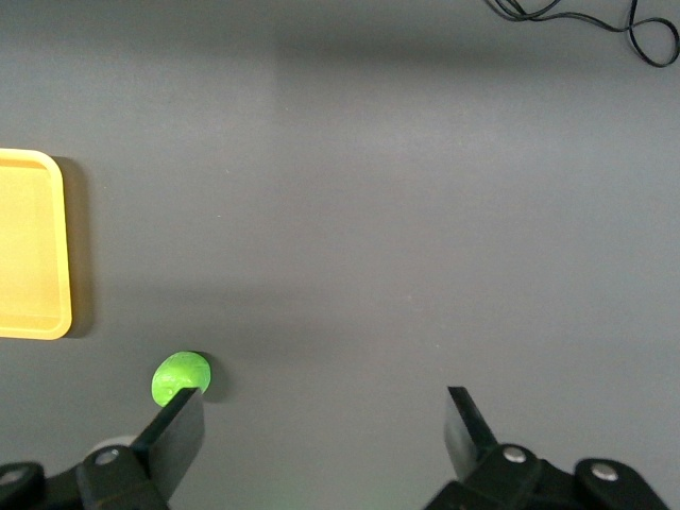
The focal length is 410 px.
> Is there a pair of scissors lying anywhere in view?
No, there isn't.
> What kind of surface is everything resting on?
A plain, smooth grey surface.
> I want to know how far the tray at (63, 244) is from the camera. Answer in meters.
0.561m.
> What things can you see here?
A yellow tray, a bright green round object, a black cable, part of a whitish object and two black gripper fingers.
